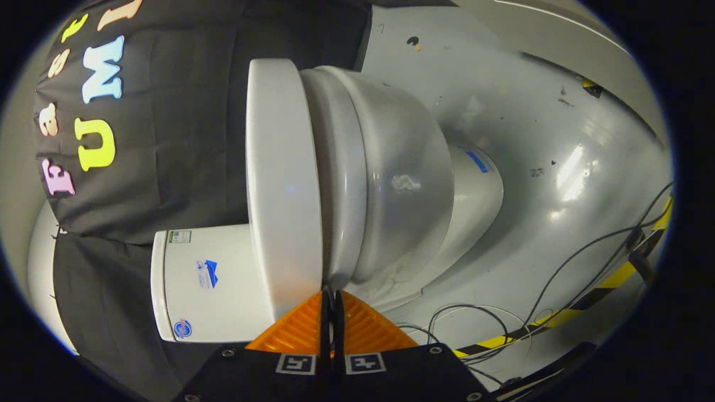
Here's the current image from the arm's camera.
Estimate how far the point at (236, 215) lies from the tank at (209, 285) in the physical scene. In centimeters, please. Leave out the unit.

73.0

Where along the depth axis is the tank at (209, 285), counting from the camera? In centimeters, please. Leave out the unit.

39.3

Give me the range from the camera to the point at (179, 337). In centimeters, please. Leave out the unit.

28.0

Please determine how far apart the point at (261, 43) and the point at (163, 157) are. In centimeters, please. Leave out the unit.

69.3

